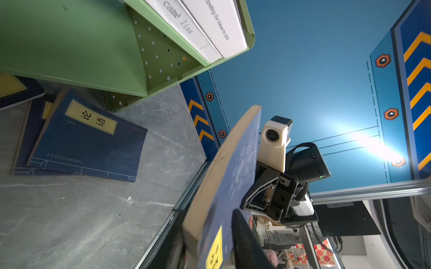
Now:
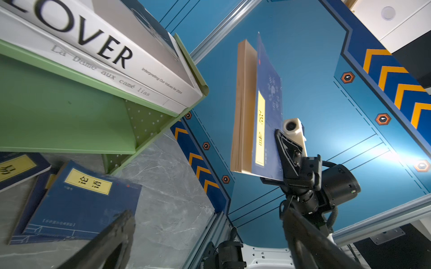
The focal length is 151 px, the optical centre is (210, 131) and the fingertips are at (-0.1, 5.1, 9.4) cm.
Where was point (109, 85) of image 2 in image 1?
[148, 5]
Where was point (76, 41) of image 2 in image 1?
out of view
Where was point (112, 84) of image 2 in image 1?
[152, 4]
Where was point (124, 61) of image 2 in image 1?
out of view
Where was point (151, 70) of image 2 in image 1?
[212, 0]
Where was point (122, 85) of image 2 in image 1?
[164, 10]
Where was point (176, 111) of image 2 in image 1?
[208, 60]
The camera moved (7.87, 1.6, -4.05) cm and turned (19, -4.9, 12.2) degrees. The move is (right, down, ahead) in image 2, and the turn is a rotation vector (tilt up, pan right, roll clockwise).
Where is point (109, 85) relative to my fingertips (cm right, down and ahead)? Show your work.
Same point in image 1: (148, 5)
Lens distortion: small
With the camera's turn undone = (148, 5) rotated by (-19, 4.9, -12.2) degrees = (156, 86)
Disparity in x = 156 - 109 = 47 px
Pixels from centre = 156 - 210 = -54 px
Depth = (focal length * move right - pixels from centre * move ahead) / disparity = (151 * 7.87 - (-54) * (-4.05)) / 47 = (1188.37 - 218.7) / 47 = 969.67 / 47 = 20.6 cm
Right of the camera ~ -13.6 cm
Down from the camera ~ -5.9 cm
Offset = (right, down, depth) - fingertips = (-13.6, -5.9, 20.6) - (-0.1, 5.1, 9.4) = (-13.5, -11.0, 11.2) cm
If I closed now, would that point be between the fingertips? no
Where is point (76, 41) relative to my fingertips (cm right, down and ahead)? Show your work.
Same point in image 1: out of view, so can't triangulate
Depth by eye ~ 14.7 cm
Right of the camera ~ -13.0 cm
Down from the camera ~ -8.3 cm
Offset = (right, down, depth) - fingertips = (-13.0, -8.3, 14.7) - (-0.1, 5.1, 9.4) = (-12.9, -13.4, 5.3) cm
If I closed now, would that point be between the fingertips? no
